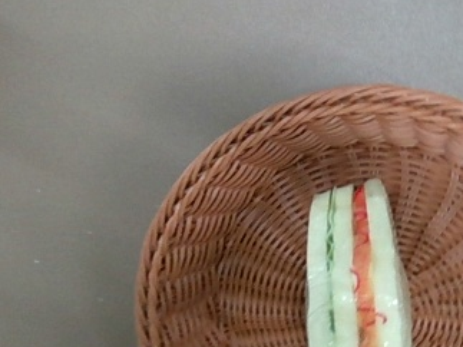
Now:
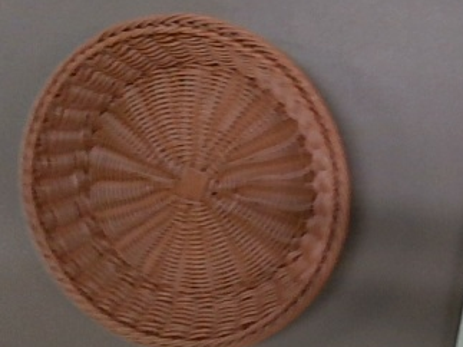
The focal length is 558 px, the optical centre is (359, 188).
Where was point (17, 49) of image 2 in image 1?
[183, 33]
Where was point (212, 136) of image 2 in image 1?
[424, 258]
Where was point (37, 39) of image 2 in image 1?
[218, 31]
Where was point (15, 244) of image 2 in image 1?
[89, 284]
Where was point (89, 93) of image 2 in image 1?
[283, 150]
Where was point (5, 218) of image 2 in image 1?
[86, 247]
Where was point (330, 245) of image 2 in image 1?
out of view
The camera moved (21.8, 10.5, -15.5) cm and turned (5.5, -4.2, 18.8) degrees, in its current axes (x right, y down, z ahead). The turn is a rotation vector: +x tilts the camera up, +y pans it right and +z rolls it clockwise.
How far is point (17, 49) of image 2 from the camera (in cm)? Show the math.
Match in image 1: (183, 33)
Lens distortion: small
Corrected for the turn = (183, 33) rotated by (-5.5, 4.2, -18.8) degrees = (199, 147)
Parallax in x = 199 - 17 = 182 px
Pixels from centre = 199 - 359 = -160 px
Depth = (focal length * move right - pixels from centre * move ahead) / parallax = (558 * 21.8 - (-160) * (-15.5)) / 182 = (12164.4 - 2480) / 182 = 9684.4 / 182 = 53.2 cm
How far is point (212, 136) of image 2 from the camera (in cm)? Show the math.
Match in image 1: (424, 258)
Lens distortion: small
Corrected for the turn = (424, 258) rotated by (-5.5, 4.2, -18.8) degrees = (495, 281)
Parallax in x = 495 - 212 = 283 px
Pixels from centre = 495 - 359 = 136 px
Depth = (focal length * move right - pixels from centre * move ahead) / parallax = (558 * 21.8 - 136 * (-15.5)) / 283 = (12164.4 - (-2108)) / 283 = 14272.4 / 283 = 50.4 cm
